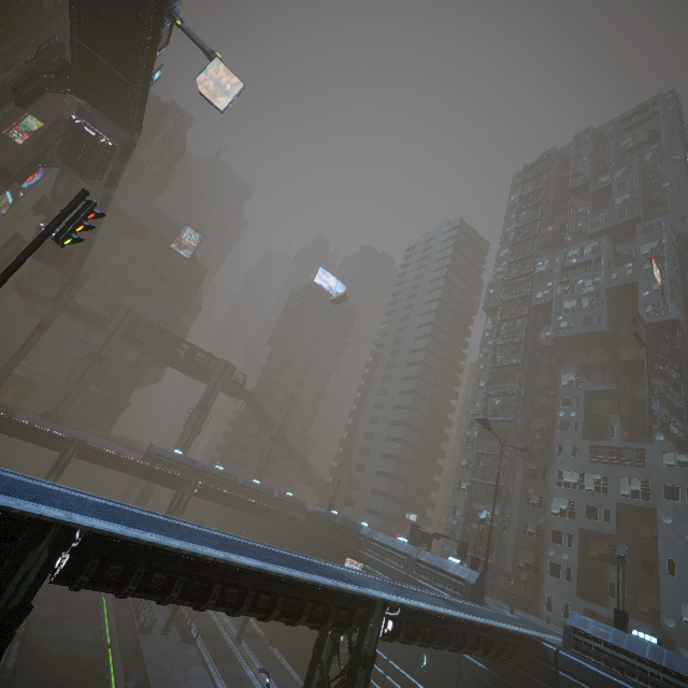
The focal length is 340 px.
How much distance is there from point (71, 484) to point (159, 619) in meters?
61.5

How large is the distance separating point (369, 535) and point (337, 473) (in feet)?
102

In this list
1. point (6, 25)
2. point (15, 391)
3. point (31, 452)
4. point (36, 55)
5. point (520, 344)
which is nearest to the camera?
point (36, 55)

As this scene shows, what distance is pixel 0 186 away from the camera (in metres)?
31.4

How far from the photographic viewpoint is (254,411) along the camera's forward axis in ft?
215

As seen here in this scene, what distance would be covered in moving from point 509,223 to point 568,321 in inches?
1225

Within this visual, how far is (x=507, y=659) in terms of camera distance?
2114cm

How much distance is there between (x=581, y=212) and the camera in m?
54.7

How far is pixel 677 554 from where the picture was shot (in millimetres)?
28406

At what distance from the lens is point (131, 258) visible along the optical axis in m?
67.1

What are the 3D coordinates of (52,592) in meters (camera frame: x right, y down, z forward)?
(-28.10, 23.96, 33.12)

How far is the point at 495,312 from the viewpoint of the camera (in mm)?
57188

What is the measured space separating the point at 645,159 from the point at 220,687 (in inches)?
3146

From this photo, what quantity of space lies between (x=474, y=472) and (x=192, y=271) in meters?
63.7

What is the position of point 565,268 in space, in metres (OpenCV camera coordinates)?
(30.83, -10.53, 47.78)

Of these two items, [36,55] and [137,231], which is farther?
[137,231]

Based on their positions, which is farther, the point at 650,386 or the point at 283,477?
the point at 283,477

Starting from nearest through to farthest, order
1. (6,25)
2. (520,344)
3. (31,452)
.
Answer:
(6,25), (520,344), (31,452)

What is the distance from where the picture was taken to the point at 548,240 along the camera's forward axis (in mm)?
56562

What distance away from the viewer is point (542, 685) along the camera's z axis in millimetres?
20047

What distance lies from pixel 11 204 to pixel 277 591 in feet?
206

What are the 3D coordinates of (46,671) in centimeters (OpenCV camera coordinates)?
(-2021, 2226, 2339)

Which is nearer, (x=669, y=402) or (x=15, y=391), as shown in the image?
(x=669, y=402)
